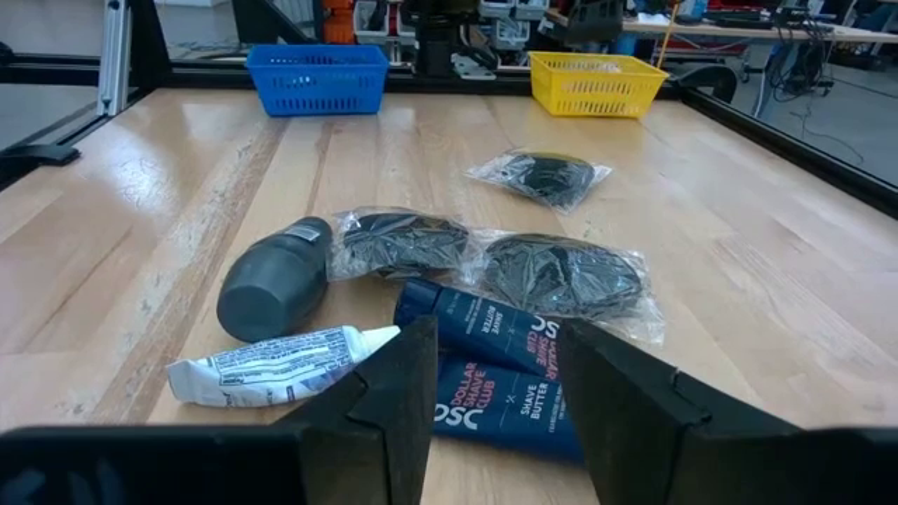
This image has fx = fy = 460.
(1) Tell me, which is closer to the gripper's fingertips: the dark blue shave-butter tube near x=500, y=406 or the dark grey bottle?
Solution: the dark blue shave-butter tube
(2) The white tube near x=278, y=371 is where the dark blue shave-butter tube near x=500, y=406 has to end up. Which way does it move, left or right?
Solution: left
(3) The direction from the white tube near x=278, y=371 to the dark grey bottle in the image: down or up?
Solution: up
(4) Is it true that advancing the gripper 40 millimetres would make its fingertips overshoot the white tube near x=278, y=371? Yes or no?
Solution: no
